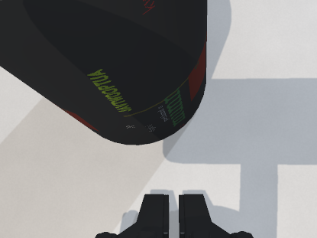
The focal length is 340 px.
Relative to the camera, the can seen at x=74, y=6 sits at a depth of 5.4 centimeters.
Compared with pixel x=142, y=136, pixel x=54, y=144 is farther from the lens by 2.6 centimeters.
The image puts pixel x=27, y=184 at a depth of 16.4 centimeters.
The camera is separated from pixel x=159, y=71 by 9.0 centimeters.
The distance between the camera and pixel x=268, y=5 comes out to 17.2 centimeters.
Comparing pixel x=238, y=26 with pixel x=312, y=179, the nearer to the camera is pixel x=312, y=179.
